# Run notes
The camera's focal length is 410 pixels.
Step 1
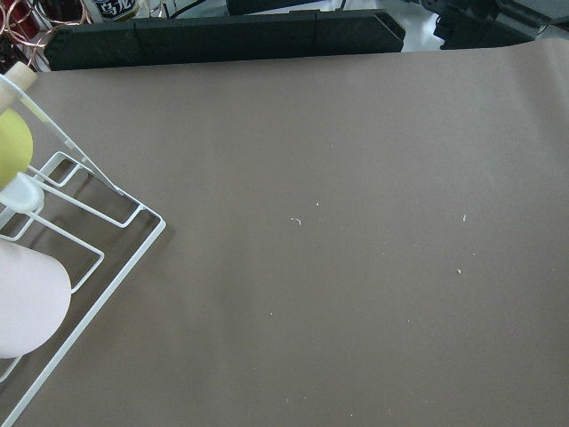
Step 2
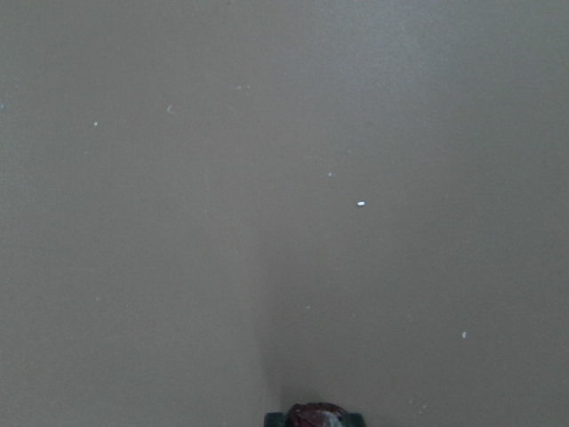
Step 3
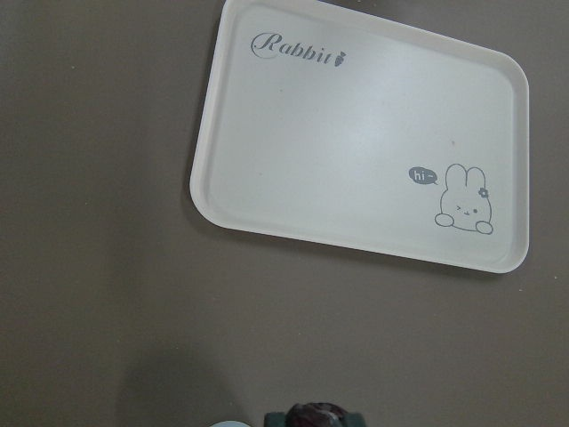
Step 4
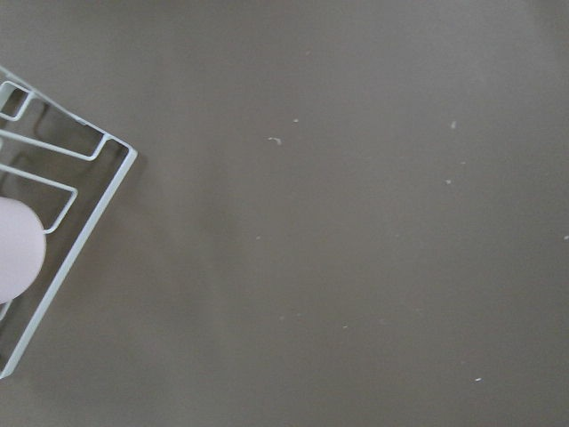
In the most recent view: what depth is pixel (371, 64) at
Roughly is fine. approx. 0.36 m
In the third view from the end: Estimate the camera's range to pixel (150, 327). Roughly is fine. approx. 0.16 m
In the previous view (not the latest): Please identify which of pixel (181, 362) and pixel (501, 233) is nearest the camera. pixel (181, 362)
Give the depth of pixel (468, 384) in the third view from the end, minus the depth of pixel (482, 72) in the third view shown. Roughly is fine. -0.25 m
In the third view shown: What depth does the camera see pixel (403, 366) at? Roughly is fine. approx. 0.34 m
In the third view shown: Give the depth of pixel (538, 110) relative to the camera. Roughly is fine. approx. 0.42 m
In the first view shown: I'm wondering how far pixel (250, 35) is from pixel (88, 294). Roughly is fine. approx. 0.30 m
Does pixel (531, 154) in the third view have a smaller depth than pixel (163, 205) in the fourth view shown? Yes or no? no
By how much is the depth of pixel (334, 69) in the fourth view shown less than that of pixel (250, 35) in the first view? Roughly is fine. 0.08 m
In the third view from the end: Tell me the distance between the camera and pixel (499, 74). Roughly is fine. approx. 0.20 m
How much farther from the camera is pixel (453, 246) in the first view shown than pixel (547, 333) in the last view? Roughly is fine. 0.07 m
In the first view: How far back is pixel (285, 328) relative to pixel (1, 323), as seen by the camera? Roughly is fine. approx. 0.13 m
